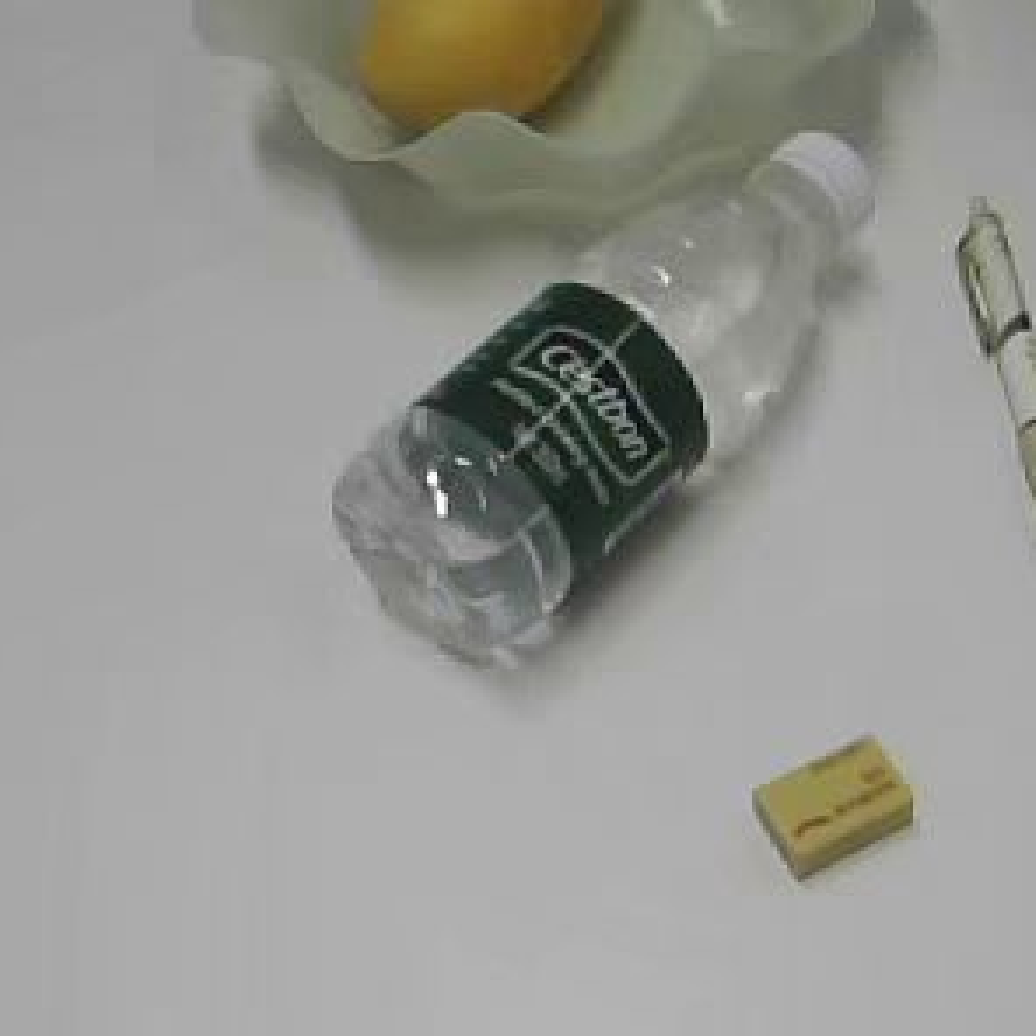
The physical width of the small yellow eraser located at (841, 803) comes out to 1 in.
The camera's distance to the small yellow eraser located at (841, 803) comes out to 15 in.
